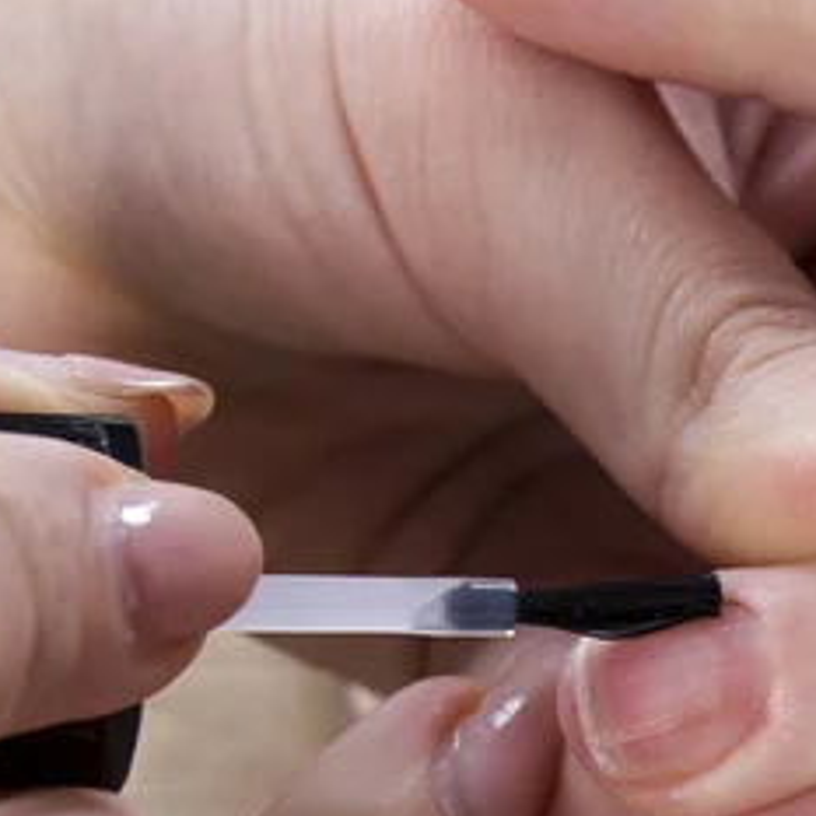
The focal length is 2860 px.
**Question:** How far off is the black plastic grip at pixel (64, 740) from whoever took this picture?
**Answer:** 15.9cm, roughly.

